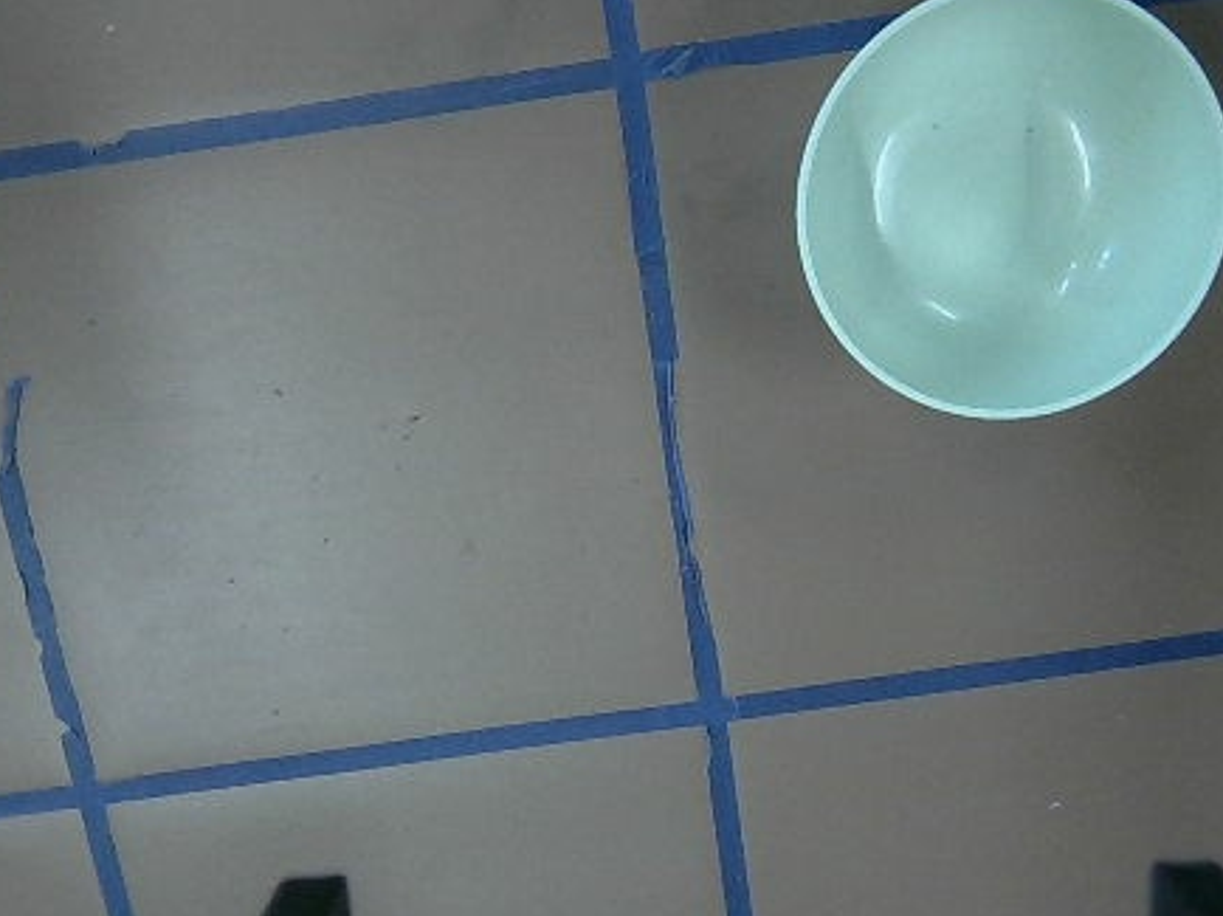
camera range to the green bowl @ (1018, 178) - 45.4 centimeters
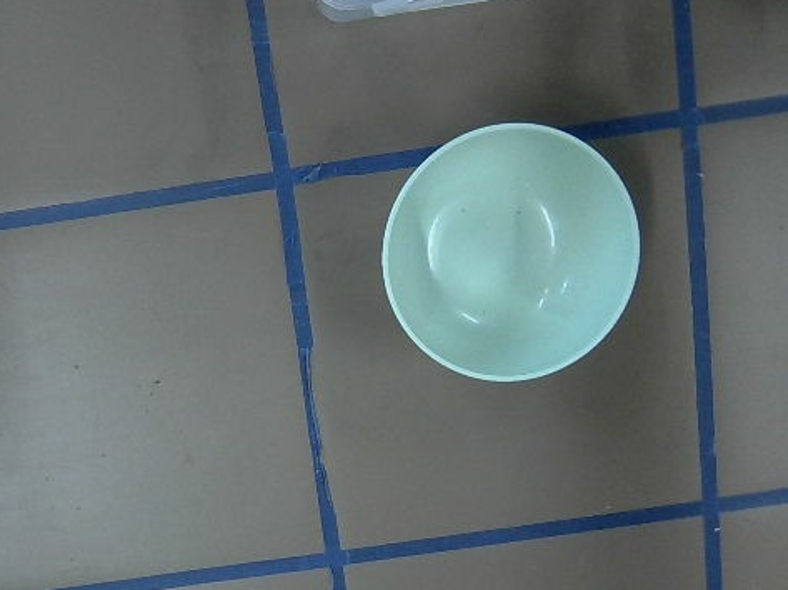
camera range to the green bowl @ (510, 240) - 45.7 centimeters
